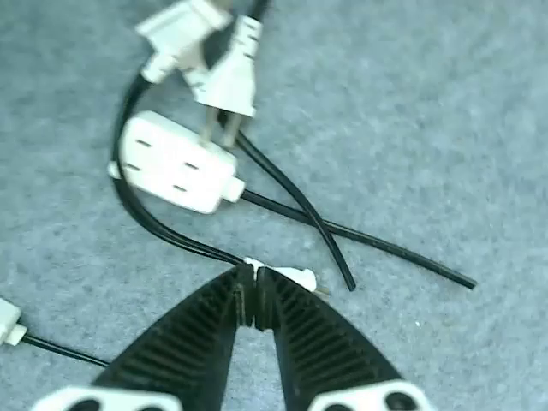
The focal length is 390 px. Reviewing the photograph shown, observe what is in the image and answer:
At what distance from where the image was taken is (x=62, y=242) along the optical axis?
206 mm

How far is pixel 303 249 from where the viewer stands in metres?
0.21

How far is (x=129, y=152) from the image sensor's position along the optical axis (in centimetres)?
16.7

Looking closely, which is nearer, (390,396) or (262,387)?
(390,396)

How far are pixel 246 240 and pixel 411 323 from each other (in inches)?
4.22

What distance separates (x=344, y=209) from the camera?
19.8cm

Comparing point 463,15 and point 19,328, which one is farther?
point 19,328

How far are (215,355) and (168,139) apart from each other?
104 mm

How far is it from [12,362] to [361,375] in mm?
255

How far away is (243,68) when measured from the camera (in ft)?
0.53

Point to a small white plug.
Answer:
(291, 276)

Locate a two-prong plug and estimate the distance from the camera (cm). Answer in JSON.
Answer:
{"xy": [233, 86], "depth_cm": 15.9}

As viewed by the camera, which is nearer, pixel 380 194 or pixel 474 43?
pixel 474 43

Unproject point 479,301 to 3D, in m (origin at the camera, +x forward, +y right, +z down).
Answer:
(0.217, 0.110, 0.054)

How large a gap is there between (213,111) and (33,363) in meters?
0.20

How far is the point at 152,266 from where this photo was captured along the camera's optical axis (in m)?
0.21

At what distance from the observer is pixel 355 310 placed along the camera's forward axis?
22.2 centimetres

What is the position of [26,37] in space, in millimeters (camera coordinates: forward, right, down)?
(167, -112, -73)

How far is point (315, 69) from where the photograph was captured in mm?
172
